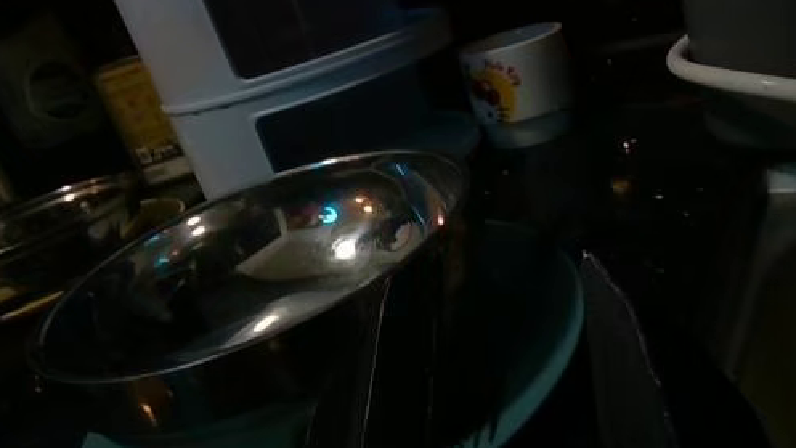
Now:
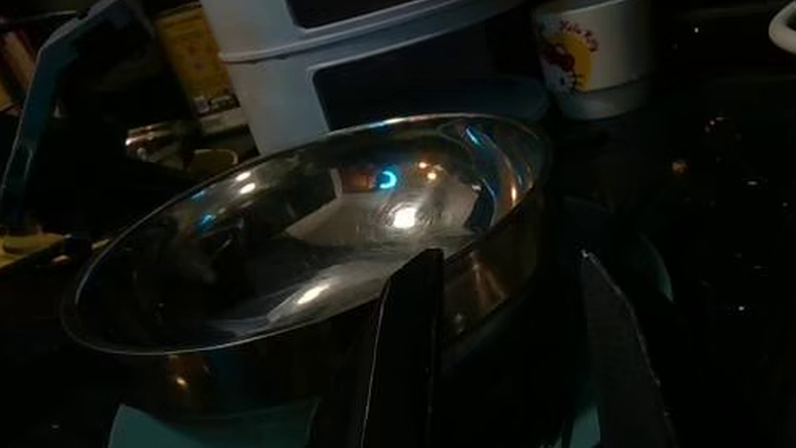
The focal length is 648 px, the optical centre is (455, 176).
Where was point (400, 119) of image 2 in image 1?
[336, 159]
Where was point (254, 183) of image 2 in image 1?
[204, 226]
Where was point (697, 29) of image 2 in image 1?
[610, 61]
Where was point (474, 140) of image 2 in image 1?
[403, 174]
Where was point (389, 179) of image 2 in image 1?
[330, 214]
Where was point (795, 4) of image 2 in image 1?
[687, 37]
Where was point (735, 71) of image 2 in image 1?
[647, 97]
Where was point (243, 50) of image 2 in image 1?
[185, 102]
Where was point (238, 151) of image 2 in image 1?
[184, 199]
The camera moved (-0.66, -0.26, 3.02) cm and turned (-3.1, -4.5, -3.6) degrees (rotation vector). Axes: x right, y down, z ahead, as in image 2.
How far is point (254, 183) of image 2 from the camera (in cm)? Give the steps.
Same point in image 1: (204, 226)
Lens distortion: small
With the camera's turn undone = (204, 226) rotated by (3.1, 4.5, 3.6) degrees = (260, 176)
Parallax in y = 176 - 183 = -7 px, too small to triangulate
Depth by eye ~ 27.4 cm
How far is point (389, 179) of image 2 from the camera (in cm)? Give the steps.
Same point in image 1: (330, 214)
Lens distortion: small
With the camera's turn undone = (330, 214) rotated by (3.1, 4.5, 3.6) degrees = (381, 172)
Parallax in x = 381 - 389 = -8 px, too small to triangulate
Depth by eye ~ 26.9 cm
